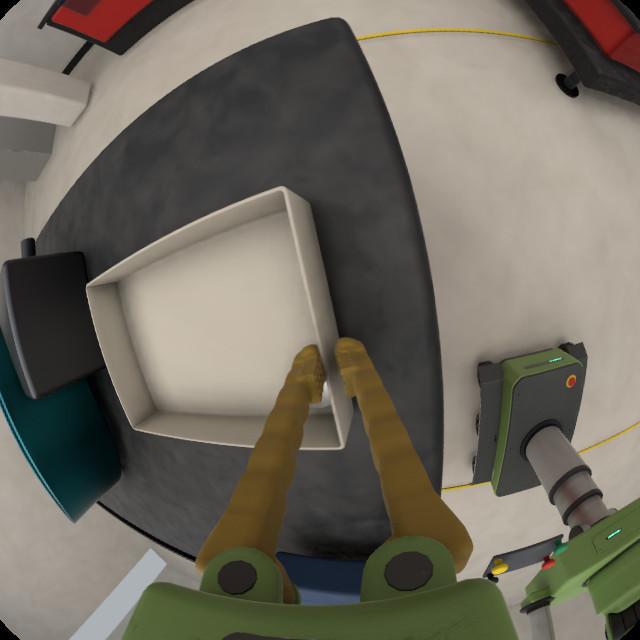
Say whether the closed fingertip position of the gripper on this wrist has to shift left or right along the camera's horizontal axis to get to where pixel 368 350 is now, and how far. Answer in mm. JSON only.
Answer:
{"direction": "right", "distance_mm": 31}

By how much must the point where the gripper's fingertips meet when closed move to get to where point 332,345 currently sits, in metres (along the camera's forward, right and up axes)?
(0.011, 0.001, 0.009)

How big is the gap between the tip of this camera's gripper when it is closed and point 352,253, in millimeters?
79

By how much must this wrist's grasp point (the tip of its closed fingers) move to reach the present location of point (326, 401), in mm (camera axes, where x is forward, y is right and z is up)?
(38, -2, -40)

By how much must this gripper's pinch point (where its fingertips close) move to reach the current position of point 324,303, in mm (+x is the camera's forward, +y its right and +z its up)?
(8, -4, 38)

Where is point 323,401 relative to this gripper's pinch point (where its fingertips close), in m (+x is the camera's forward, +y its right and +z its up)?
(0.038, -0.004, -0.040)

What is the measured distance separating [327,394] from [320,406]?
1.5 centimetres

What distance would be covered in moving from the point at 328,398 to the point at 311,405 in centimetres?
1.7

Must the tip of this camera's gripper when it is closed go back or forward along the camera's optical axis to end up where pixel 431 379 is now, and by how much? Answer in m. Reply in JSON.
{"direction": "forward", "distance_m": 0.026}

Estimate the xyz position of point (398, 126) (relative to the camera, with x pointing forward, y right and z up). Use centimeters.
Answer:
(77.3, 29.3, 72.2)

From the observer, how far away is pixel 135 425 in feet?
0.817

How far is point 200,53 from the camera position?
2.728 ft

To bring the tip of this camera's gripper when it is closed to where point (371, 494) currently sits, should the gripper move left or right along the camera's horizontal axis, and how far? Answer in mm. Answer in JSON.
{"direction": "right", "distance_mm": 48}

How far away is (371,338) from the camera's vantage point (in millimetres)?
201

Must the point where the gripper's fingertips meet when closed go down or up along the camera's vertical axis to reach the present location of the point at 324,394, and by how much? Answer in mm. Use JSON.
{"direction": "down", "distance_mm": 33}

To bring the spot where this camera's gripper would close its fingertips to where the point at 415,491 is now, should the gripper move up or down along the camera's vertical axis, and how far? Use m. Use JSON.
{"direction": "down", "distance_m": 0.016}

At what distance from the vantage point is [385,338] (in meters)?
0.198

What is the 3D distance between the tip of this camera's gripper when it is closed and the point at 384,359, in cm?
5.4

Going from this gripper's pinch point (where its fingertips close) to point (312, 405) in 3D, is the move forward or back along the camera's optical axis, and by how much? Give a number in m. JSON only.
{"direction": "forward", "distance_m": 0.042}
